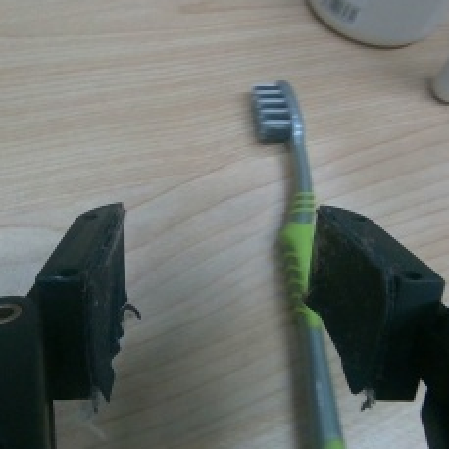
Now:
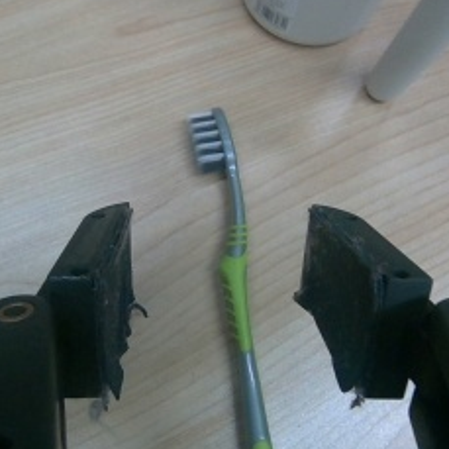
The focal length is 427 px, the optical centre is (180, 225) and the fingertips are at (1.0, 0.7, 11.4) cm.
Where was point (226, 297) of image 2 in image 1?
[290, 266]
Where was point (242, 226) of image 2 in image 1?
[308, 194]
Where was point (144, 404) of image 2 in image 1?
[179, 386]
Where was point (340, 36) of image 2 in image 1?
[405, 39]
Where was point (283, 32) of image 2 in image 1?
[350, 26]
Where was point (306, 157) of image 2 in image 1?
[372, 144]
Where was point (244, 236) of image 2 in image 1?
[310, 204]
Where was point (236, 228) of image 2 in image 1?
[302, 195]
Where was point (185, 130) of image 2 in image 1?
[246, 101]
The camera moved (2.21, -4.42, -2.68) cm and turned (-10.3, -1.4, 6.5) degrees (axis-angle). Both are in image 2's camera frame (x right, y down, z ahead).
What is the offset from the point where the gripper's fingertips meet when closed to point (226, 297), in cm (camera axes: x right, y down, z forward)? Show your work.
Same point in image 1: (290, 266)
Lens distortion: small
With the camera's turn undone = (290, 266) rotated by (10.3, 1.4, -6.5) degrees = (301, 176)
Parallax in y = 176 - 297 = -121 px
Pixels from centre = 176 - 225 = -49 px
Depth = (focal length · move down - pixels from centre · move ahead) / parallax = (427 · (-4.42) - (-49) · (-2.68)) / (-121) = (-1887.34 - 131.32) / (-121) = -2018.66 / (-121) = 16.7 cm
Right of the camera = (x - centre x) · depth / focal length = (226 - 180) · 16.7 / 427 = 1.8 cm
Down from the camera = (y - centre y) · depth / focal length = (297 - 225) · 16.7 / 427 = 2.8 cm
Offset = (right, down, depth) - fingertips = (1.8, 2.8, 16.7) - (1.0, 0.7, 11.4) = (0.8, 2.1, 5.3) cm
Between the fingers? no
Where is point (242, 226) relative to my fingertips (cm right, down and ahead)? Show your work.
Same point in image 1: (308, 194)
Lens distortion: small
With the camera's turn undone = (308, 194) rotated by (10.3, 1.4, -6.5) degrees = (315, 99)
Parallax in y = 99 - 226 = -127 px
Pixels from centre = 99 - 225 = -126 px
Depth = (focal length · move down - pixels from centre · move ahead) / parallax = (427 · (-4.42) - (-126) · (-2.68)) / (-127) = (-1887.34 - 337.68) / (-127) = -2225.02 / (-127) = 17.5 cm
Right of the camera = (x - centre x) · depth / focal length = (242 - 180) · 17.5 / 427 = 2.5 cm
Down from the camera = (y - centre y) · depth / focal length = (226 - 225) · 17.5 / 427 = 0.0 cm
Offset = (right, down, depth) - fingertips = (2.5, 0.0, 17.5) - (1.0, 0.7, 11.4) = (1.5, -0.7, 6.1) cm
Between the fingers? no
